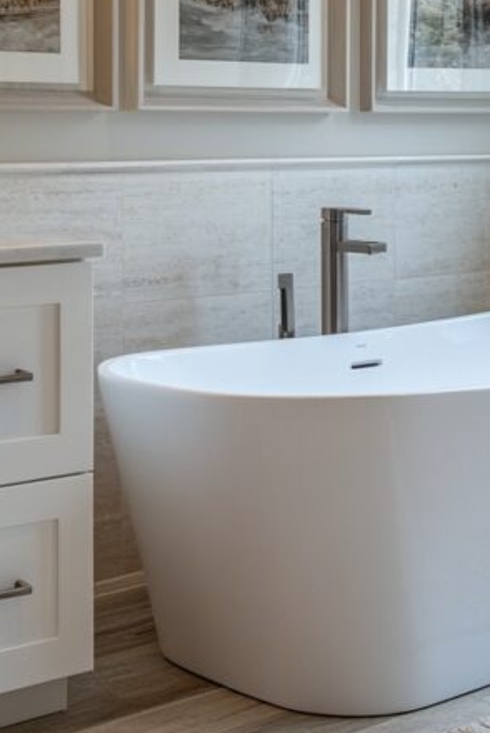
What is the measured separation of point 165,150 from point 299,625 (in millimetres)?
1280

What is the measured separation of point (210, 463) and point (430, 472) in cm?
38

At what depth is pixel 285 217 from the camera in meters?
3.75

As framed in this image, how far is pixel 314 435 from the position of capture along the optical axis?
257 cm

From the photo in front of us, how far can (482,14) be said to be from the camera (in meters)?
4.15

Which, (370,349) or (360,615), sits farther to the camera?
(370,349)

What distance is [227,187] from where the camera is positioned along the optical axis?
11.9 ft

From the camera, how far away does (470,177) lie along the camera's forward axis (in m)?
4.20

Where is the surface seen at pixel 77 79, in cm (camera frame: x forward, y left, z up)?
(335, 37, 63)

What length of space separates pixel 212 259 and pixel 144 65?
493mm

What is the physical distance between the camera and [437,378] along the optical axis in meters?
3.73

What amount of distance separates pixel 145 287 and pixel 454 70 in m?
1.17

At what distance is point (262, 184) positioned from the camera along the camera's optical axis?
3694 millimetres

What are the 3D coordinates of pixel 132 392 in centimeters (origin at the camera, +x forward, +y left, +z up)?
(278, 20, -4)

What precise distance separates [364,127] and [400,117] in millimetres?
151

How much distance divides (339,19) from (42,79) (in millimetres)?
892

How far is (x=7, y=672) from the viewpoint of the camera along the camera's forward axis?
266cm

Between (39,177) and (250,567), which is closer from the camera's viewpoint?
(250,567)

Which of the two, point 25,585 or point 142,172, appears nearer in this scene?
point 25,585

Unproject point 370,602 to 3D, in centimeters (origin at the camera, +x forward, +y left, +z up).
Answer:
(267, -22, -40)

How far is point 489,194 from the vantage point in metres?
4.26
